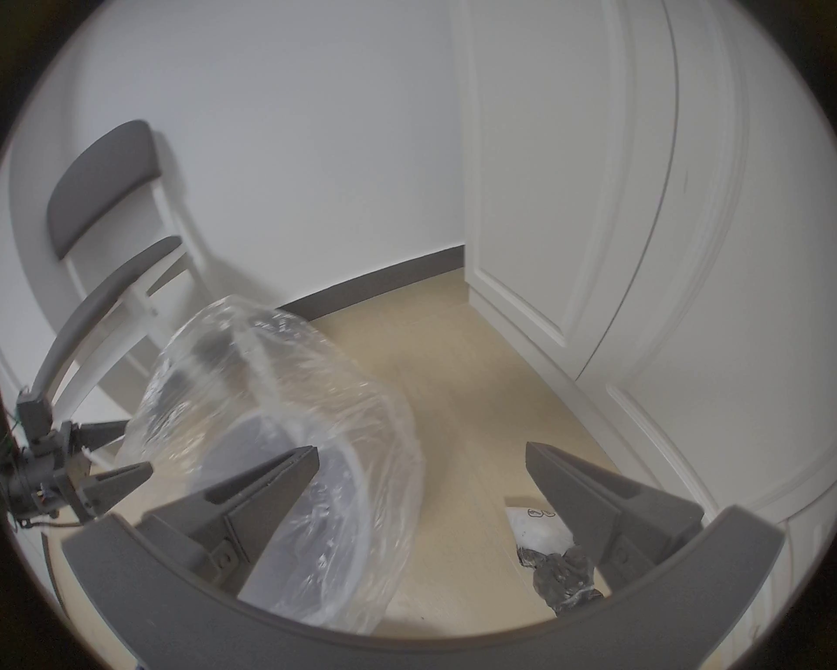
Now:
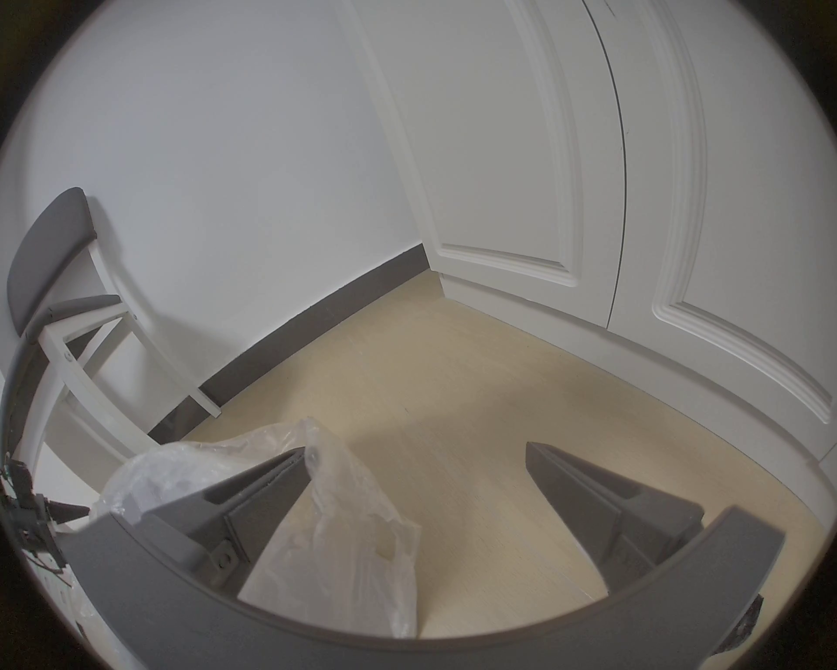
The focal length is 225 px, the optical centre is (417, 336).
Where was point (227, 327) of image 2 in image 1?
[276, 281]
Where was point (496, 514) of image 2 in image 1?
[462, 476]
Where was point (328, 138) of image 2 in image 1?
[405, 132]
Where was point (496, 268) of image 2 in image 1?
[515, 307]
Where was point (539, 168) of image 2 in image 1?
[569, 262]
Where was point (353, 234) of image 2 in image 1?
[405, 225]
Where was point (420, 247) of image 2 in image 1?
[460, 249]
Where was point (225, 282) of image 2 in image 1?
[283, 242]
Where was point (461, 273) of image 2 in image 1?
[487, 295]
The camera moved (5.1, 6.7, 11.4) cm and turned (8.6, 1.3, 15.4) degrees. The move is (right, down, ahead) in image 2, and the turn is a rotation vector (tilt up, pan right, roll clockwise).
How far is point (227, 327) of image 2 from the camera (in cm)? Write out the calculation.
In image 1: (276, 281)
Lens distortion: too large to triangulate
Depth by eye ≈ 49.7 cm
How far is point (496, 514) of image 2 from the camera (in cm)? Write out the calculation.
In image 1: (462, 476)
Lens distortion: too large to triangulate
Depth by eye ≈ 20.8 cm
